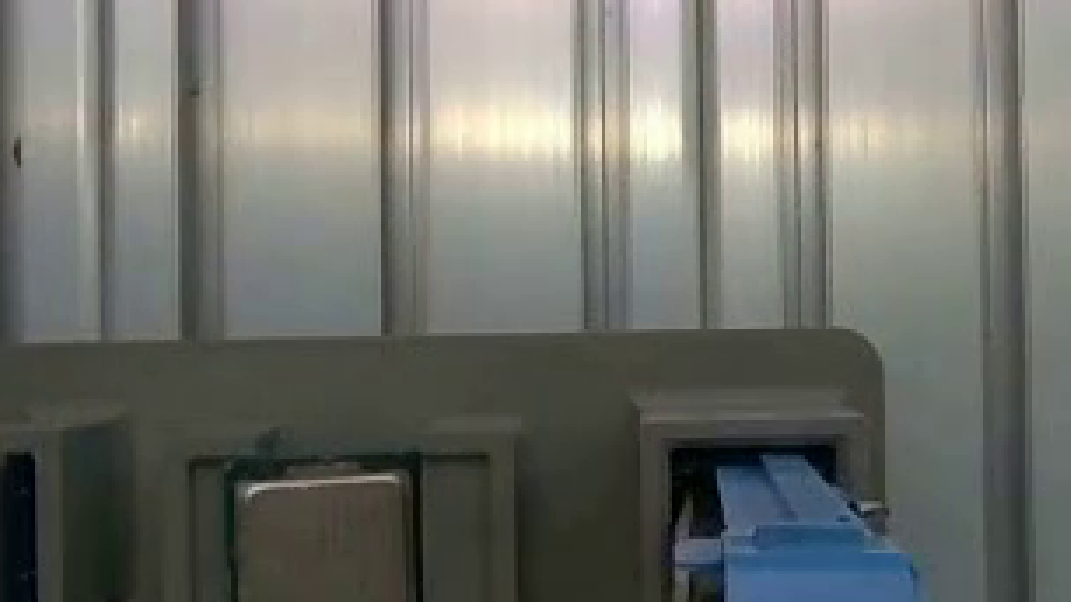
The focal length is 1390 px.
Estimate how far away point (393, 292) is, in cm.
27.8
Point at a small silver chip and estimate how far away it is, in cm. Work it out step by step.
Location: (323, 533)
Edge pixels: (236, 554), (411, 554)
Apparent span = 411 - 236 = 175 px
Actual span ≈ 3.2 cm
Distance = focal length * actual span / apparent span = 1390 * 3.2 / 175 = 25.4 cm
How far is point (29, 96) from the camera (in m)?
0.276
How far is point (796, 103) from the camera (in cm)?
28.0
